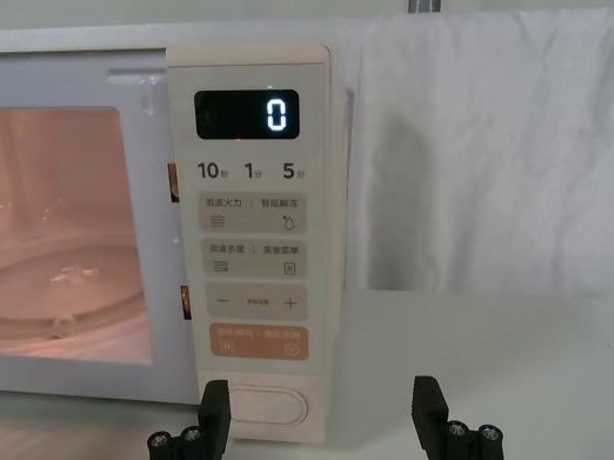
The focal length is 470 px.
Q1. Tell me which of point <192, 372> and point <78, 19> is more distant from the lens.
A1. Point <78, 19>.

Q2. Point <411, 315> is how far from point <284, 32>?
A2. 34.9 centimetres.

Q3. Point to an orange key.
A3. <259, 342>

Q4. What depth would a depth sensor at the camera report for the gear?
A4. Not in the image.

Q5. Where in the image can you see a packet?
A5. Packet not found.

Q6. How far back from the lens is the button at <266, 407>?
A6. 28.8 centimetres.

